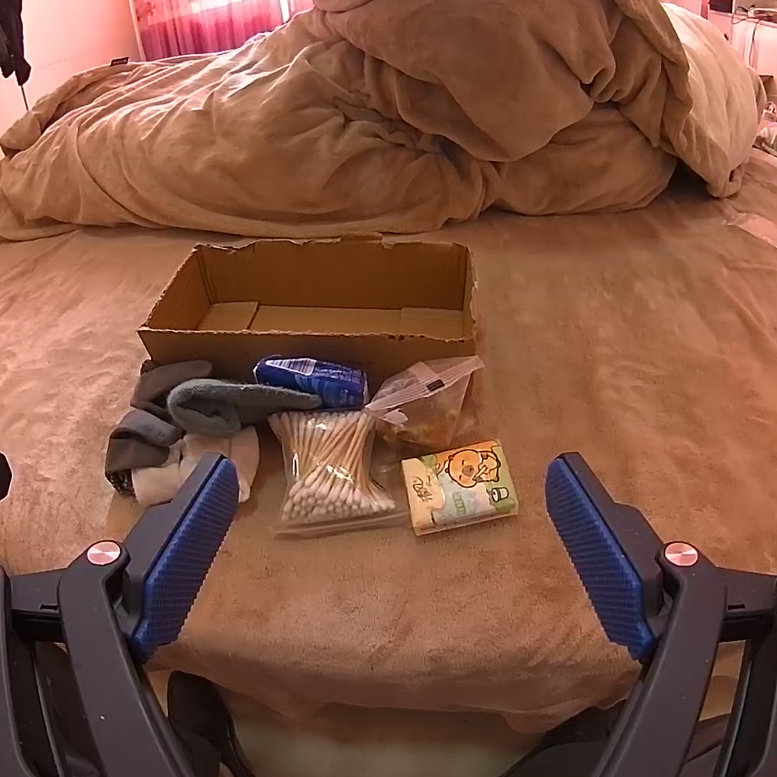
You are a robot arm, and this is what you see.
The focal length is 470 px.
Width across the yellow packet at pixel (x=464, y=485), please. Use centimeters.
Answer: 6.2 centimeters.
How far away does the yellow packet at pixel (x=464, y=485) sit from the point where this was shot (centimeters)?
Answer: 26.7 centimeters.
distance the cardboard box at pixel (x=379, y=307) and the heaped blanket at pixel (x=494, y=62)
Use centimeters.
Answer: 26.0 centimeters.
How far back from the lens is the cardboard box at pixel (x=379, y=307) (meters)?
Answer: 0.429 meters.
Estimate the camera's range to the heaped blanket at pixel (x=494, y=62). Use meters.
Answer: 0.387 meters.
